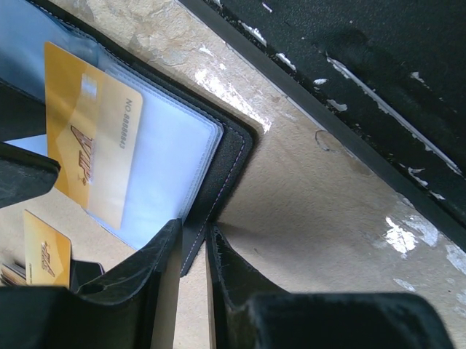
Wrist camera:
Moving straight along its axis, the tool tip reaches the level of the gold VIP card at pixel (95,105) after 35 millimetres.
With respect to the gripper tips, the lateral displacement of the gold VIP card at pixel (95,105) is 43 millimetres left.
